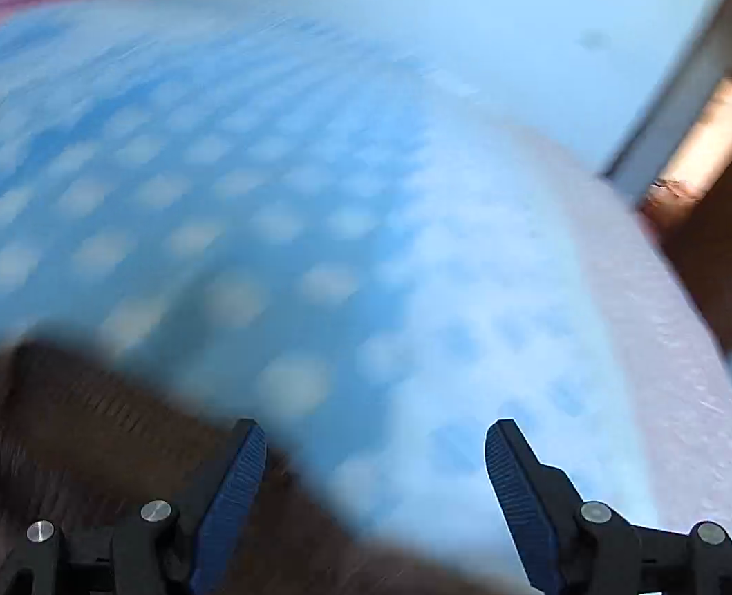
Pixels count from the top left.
1. The spot at pixel (393, 58) is how far from the camera?
1) 89 centimeters 2) 204 centimeters 3) 135 centimeters 4) 59 centimeters
1)
2. what is distance of the spot at pixel (386, 532) to the camera
1) 15 centimeters 2) 25 centimeters 3) 43 centimeters
1)
3. Would you say the spot at pixel (464, 36) sits under 100 centimeters away from the camera?
1) Yes 2) No
2)
